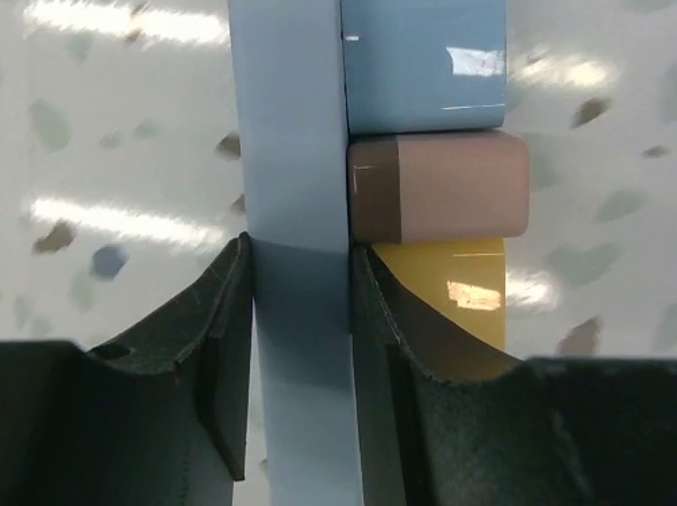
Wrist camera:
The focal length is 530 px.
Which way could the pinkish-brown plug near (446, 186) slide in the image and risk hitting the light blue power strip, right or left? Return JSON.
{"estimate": "left"}
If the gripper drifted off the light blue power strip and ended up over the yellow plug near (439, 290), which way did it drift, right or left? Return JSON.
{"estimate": "right"}
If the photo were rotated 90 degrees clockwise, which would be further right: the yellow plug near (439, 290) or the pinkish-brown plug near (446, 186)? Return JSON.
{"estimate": "the pinkish-brown plug"}
